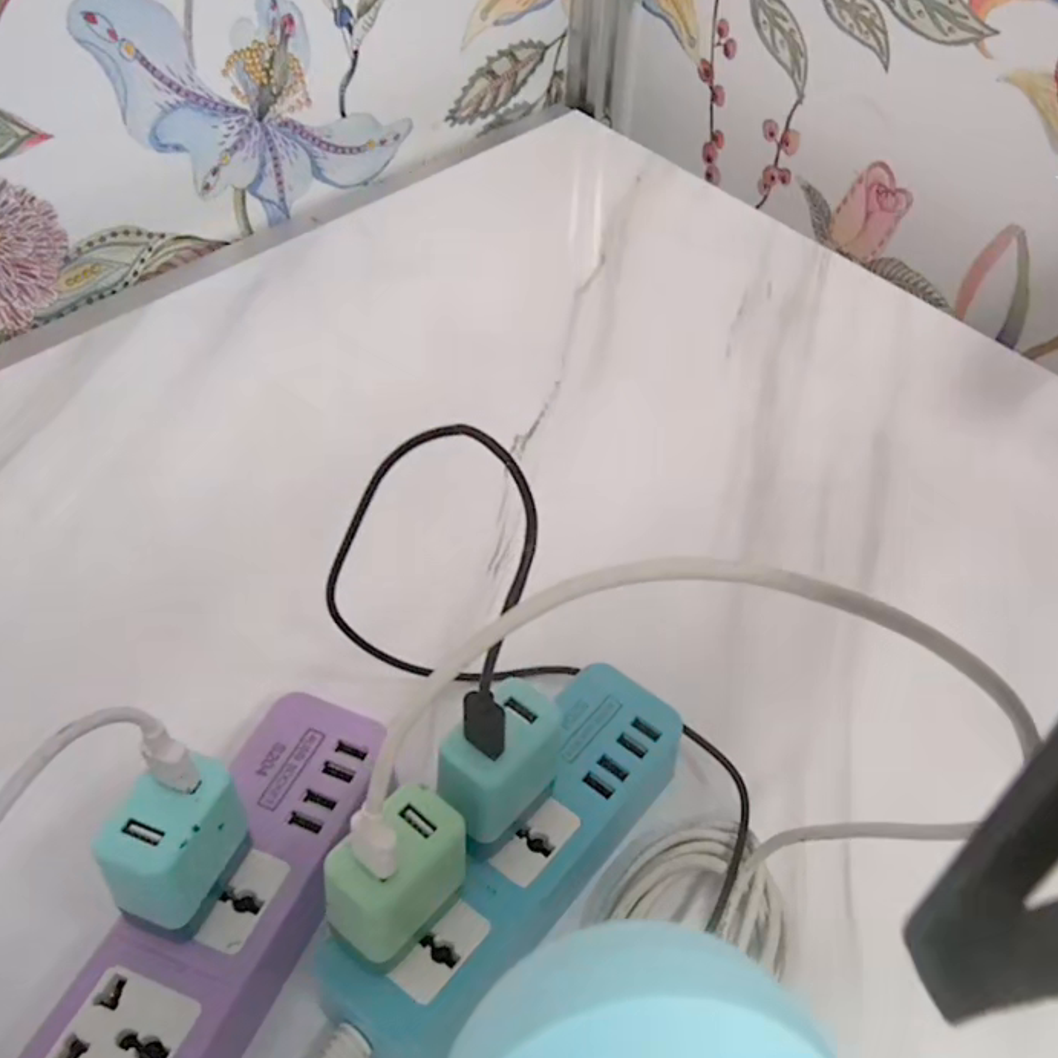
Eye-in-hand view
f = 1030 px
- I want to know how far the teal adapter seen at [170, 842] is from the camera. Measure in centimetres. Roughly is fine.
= 30
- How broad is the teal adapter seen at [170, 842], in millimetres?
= 37
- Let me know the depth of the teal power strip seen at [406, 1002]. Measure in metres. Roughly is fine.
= 0.33
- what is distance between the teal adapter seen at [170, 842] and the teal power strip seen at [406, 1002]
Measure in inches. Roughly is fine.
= 3
